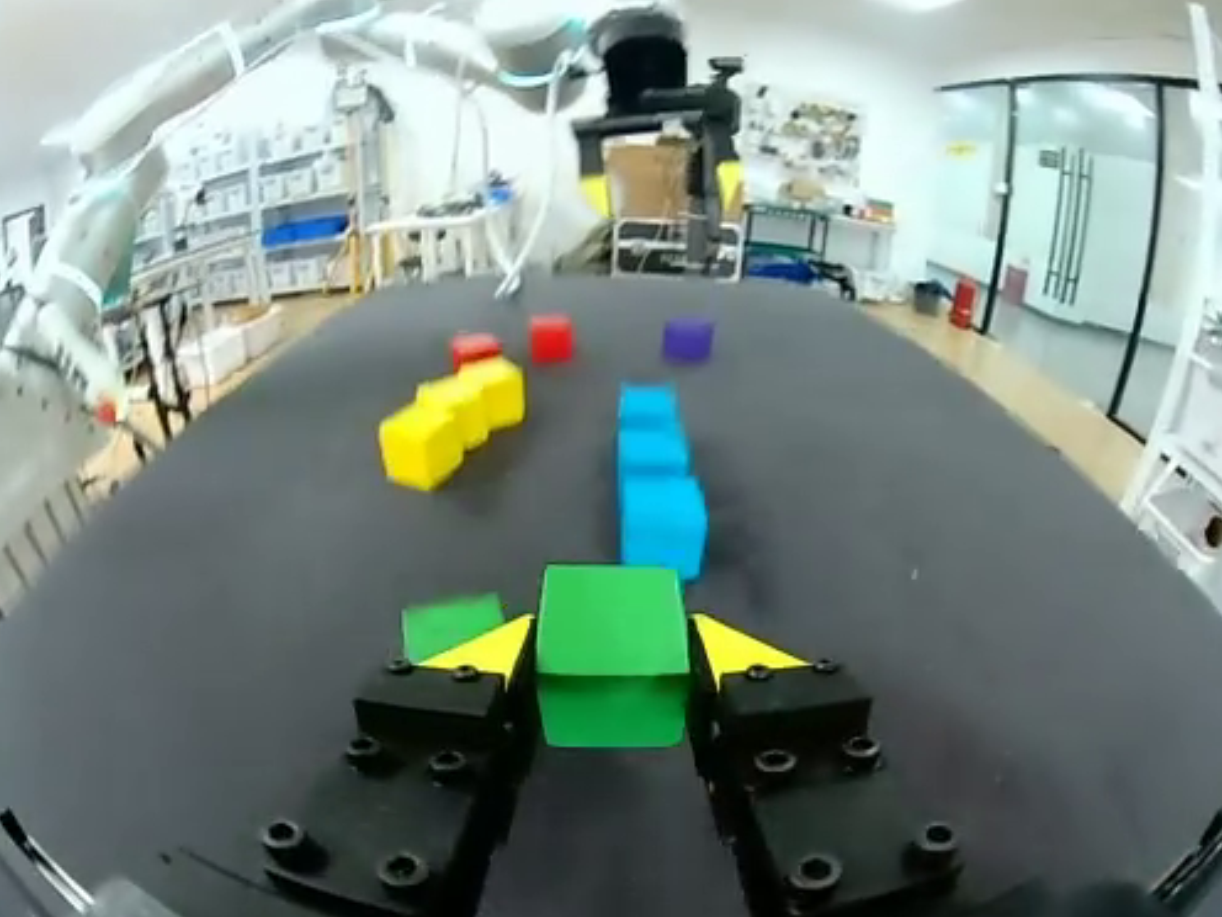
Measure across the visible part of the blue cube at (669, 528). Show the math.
True size ≈ 3.1 cm
Edge pixels: (622, 528), (705, 528)
Size in pixels = 705 − 622 = 83 px
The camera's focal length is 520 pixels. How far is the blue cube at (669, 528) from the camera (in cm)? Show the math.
Depth = focal length × true size / size in pixels = 520 × 3.1 / 83 = 19.4 cm
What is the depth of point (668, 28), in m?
0.304
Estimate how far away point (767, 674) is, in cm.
7.4
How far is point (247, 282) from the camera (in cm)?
365.2
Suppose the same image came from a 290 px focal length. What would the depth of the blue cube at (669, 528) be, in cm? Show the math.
Depth = focal length × true size / size in pixels = 290 × 3.1 / 83 = 10.8 cm
